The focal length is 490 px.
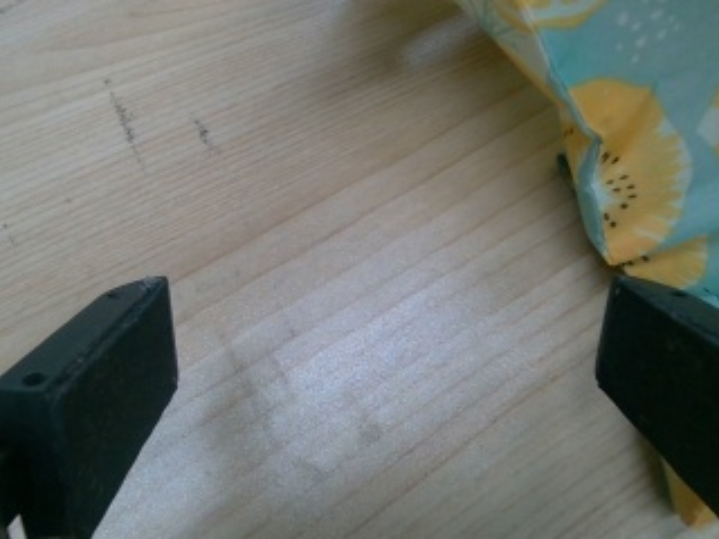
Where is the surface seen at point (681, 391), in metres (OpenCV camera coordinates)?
(0.049, 0.019, 0.076)

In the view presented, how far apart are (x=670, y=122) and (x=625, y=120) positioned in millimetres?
10

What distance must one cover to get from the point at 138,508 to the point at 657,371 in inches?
4.34

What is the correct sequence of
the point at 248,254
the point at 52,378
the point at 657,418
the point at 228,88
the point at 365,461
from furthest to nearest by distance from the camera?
the point at 228,88 > the point at 248,254 > the point at 365,461 > the point at 657,418 > the point at 52,378

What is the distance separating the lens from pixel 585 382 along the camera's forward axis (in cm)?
12.2

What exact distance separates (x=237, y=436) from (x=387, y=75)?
0.392ft

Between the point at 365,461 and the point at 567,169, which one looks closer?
the point at 365,461

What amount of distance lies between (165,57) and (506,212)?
0.125 meters

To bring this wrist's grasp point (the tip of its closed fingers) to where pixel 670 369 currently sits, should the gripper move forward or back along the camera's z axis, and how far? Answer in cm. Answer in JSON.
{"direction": "back", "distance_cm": 3.6}

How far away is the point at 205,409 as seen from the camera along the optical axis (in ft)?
0.388

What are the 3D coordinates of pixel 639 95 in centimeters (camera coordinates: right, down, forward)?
(7.0, -4.4, 12.6)

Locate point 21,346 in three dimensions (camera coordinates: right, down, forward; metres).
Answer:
(-0.090, 0.021, 0.124)

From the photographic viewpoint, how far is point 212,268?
0.133 metres

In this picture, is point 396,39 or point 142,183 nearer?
point 142,183

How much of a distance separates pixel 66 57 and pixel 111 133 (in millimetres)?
41

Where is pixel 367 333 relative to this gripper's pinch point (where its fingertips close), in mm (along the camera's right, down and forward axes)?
(-1, 9, 12)

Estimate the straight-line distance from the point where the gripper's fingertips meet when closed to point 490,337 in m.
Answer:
0.034

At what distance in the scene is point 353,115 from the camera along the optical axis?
0.154 m

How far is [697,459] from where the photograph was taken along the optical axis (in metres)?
0.074

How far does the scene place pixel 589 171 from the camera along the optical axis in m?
0.131

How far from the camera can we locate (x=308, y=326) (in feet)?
0.416

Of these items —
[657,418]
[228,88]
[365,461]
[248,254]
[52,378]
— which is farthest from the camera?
[228,88]

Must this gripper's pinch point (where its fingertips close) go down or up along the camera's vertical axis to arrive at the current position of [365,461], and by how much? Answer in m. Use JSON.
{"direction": "down", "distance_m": 0.037}

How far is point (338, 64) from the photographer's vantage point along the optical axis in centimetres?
16.2

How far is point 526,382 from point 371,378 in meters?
0.038

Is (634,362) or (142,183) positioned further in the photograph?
(142,183)

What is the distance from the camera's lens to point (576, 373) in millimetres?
122
